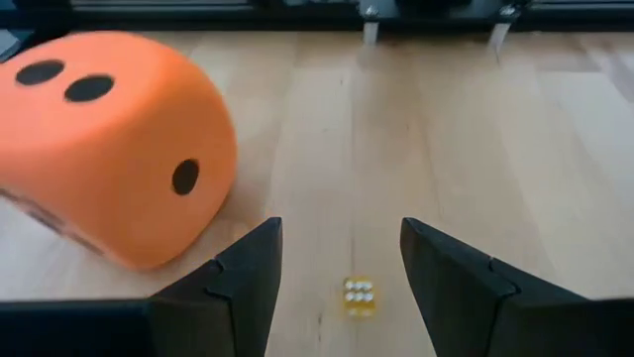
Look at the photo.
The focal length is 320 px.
How far is the fingertip position from the tiny yellow die at pixel (360,303)? Tell me briefly.
Answer:
Around 0.049 m to the tiny yellow die at pixel (360,303).
You're trying to reach the orange die at pixel (117,137). Move left or right? Tell me briefly.
Answer:
Should be left.
up or down in the picture so the gripper points at the orange die at pixel (117,137)
Tell me briefly.
Answer:
Direction: up.
Along the approach axis only, how far from the fingertips to the orange die at pixel (117,137)? Tell me briefly.
Answer:
0.010 m forward.
